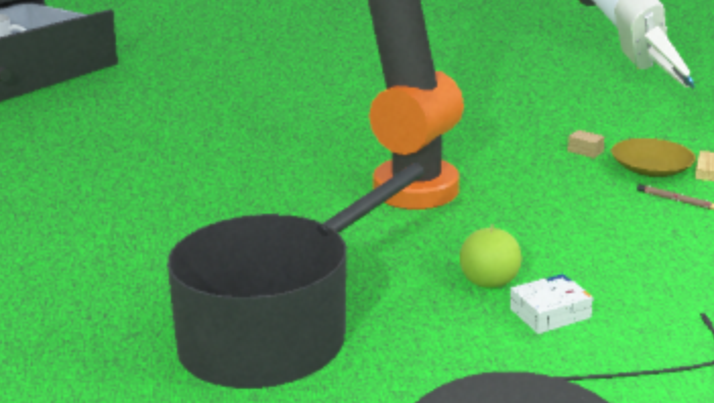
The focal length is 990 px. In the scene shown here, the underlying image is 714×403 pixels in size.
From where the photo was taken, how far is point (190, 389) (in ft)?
3.75

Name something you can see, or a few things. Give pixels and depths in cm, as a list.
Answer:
- pot [257,267]: 129.3 cm
- box [550,304]: 121.4 cm
- bowl [653,157]: 168.3 cm

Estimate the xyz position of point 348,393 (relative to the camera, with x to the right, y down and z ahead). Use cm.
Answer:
(-0.5, 20.9, 112.4)

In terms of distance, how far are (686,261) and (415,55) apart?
49.5 cm

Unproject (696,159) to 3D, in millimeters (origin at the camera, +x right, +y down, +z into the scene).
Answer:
(599, -70, 1684)

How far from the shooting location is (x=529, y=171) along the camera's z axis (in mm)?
1649

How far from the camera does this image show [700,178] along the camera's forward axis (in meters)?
1.61

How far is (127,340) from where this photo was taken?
1.24 m

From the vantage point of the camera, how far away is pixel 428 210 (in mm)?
1526

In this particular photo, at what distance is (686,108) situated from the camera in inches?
75.45

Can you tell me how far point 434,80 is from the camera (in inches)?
58.84

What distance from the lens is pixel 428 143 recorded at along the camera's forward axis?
150.9 centimetres
